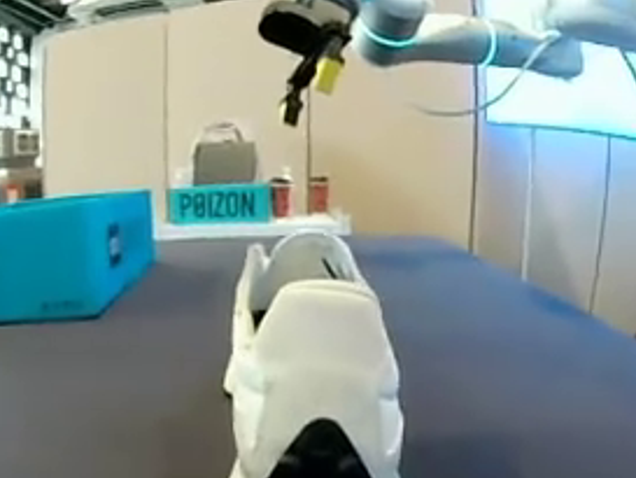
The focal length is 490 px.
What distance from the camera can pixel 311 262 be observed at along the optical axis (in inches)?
10.03

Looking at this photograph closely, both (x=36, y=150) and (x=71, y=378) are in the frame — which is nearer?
(x=71, y=378)

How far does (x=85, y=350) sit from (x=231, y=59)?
91.38 inches

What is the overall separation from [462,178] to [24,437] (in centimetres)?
234.1

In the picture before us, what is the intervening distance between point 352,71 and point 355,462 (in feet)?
7.93

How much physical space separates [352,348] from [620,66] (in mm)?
2130

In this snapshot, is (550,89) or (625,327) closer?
(550,89)

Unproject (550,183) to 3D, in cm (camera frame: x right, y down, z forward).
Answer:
(120.4, -34.6, 238.3)

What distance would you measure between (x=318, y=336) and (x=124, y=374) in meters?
0.28

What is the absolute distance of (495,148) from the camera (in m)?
2.33

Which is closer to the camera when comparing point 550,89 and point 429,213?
point 550,89

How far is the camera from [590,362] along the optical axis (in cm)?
43.0

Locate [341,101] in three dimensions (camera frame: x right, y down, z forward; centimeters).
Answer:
(11.6, -69.9, 242.1)

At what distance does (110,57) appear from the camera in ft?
8.39

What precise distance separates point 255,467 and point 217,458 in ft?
0.35

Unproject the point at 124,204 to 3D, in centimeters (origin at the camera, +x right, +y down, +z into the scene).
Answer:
(-28.2, -6.1, 69.0)

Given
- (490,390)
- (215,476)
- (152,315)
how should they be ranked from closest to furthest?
1. (215,476)
2. (490,390)
3. (152,315)

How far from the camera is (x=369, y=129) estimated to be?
2.42m

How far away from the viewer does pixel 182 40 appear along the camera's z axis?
2504mm

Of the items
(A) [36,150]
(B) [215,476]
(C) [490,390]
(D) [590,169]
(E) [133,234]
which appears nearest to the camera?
(B) [215,476]

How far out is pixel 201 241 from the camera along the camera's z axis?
3.800ft

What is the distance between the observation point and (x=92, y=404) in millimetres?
327

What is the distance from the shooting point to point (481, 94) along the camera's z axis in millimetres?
2275
